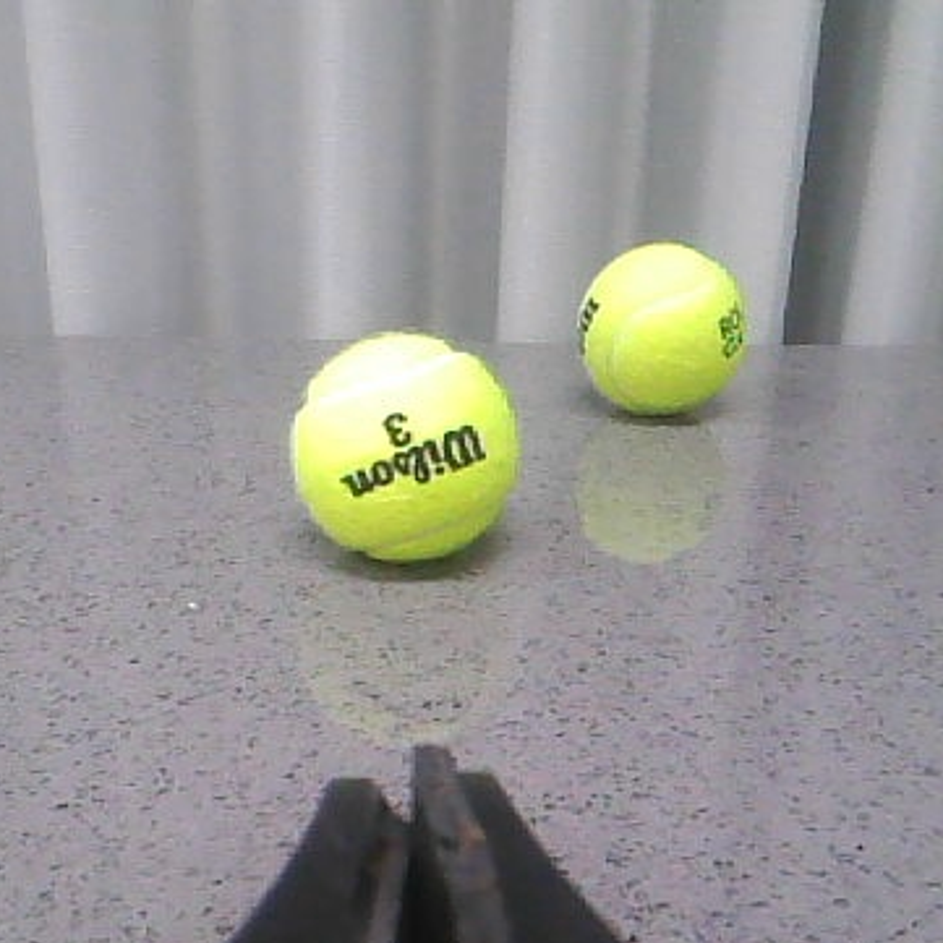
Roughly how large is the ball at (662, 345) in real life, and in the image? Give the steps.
Actual size ~ 6.6 cm
Endpoints: (662, 244), (662, 414)
Size in the image = 414 - 244 = 170 px
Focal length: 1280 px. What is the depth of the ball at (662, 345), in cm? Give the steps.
Depth = focal length * actual size / size in the image = 1280 * 6.6 / 170 = 49.7 cm
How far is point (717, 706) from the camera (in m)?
0.312
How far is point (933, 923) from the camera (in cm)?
23.9
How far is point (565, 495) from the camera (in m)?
0.449
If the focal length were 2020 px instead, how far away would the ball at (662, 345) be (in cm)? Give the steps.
Depth = focal length * actual size / size in the image = 2020 * 6.6 / 170 = 78.4 cm
